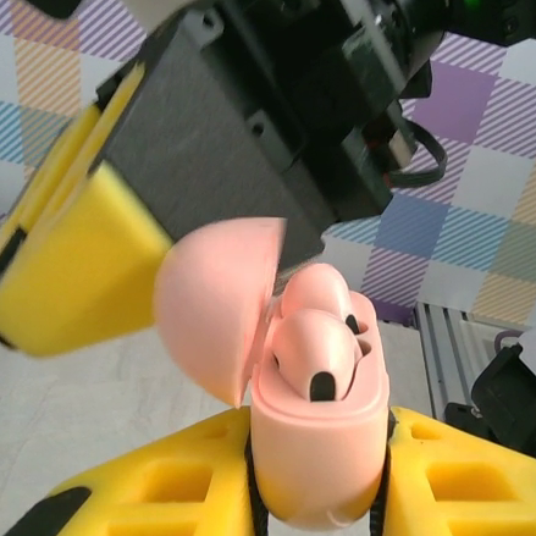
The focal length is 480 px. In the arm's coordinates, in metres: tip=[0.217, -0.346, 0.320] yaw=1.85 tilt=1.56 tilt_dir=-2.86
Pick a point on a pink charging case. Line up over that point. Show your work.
Pink charging case: at (320, 448)
Where the gripper would land: (319, 437)
Error right in the picture ≈ -0.004 m
Error up in the picture ≈ -0.020 m
Picture right, in the arm's axes = (cos(yaw), sin(yaw)) = (cos(1.85), sin(1.85)) = (-0.276, 0.961)
Picture up, in the arm's axes = (-sin(yaw), cos(yaw)) = (-0.961, -0.276)
Move = error right × picture right + error up × picture up = -0.004 × (-0.276, 0.961) + (-0.020) × (-0.961, -0.276) = (0.020, 0.002) m
New position = tip + move = (0.217, -0.346) + (0.020, 0.002) = (0.237, -0.344) m
Length of the move = √(0.020² + 0.002²) = 0.02010 m
Lined up to begin with (within 0.02 m)? 0.02010 ≥ 0.02, so no
